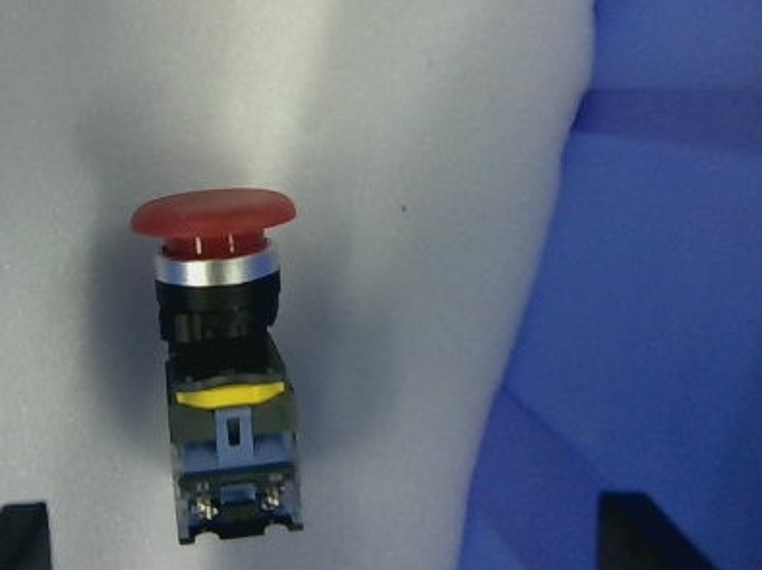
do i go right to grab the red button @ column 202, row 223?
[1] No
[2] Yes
[1]

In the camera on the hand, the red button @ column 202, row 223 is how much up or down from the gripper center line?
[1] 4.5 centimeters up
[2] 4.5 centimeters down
[1]

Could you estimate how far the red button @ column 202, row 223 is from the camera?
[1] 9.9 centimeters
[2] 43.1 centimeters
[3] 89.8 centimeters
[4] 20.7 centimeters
[4]

